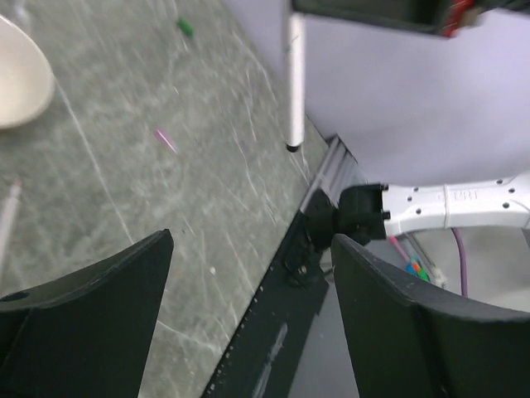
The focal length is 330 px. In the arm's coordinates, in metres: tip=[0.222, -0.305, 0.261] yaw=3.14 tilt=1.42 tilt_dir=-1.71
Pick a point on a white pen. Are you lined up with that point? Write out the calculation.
White pen: at (294, 79)
Where the gripper would land if lowered vertically: (87, 306)
Offset right in the picture ≈ 0.011 m
Offset up in the picture ≈ 0.097 m
Picture right, in the arm's axes = (cos(yaw), sin(yaw)) = (cos(3.14), sin(3.14)) = (-1.000, 0.002)
Picture up, in the arm's axes = (-sin(yaw), cos(yaw)) = (-0.002, -1.000)
Move = offset right · picture right + offset up · picture up = 0.011 · (-1.000, 0.002) + 0.097 · (-0.002, -1.000) = (-0.011, -0.097) m
Target = tip + move = (0.222, -0.305) + (-0.011, -0.097) = (0.211, -0.402) m
Length of the move = √((-0.011)² + (-0.097)²) = 0.098 m
Lined up (within 0.02 m)? 0.098 ≥ 0.02, so no
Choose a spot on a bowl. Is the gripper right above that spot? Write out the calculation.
Bowl: at (18, 79)
Where the gripper would land if lowered vertically: (87, 306)
Offset right in the picture ≈ -0.120 m
Offset up in the picture ≈ 0.185 m
Picture right, in the arm's axes = (cos(yaw), sin(yaw)) = (cos(3.14), sin(3.14)) = (-1.000, 0.002)
Picture up, in the arm's axes = (-sin(yaw), cos(yaw)) = (-0.002, -1.000)
Move = offset right · picture right + offset up · picture up = -0.120 · (-1.000, 0.002) + 0.185 · (-0.002, -1.000) = (0.120, -0.185) m
Target = tip + move = (0.222, -0.305) + (0.120, -0.185) = (0.342, -0.490) m
Length of the move = √(0.120² + (-0.185)²) = 0.221 m
Lined up (within 0.02 m)? 0.221 ≥ 0.02, so no
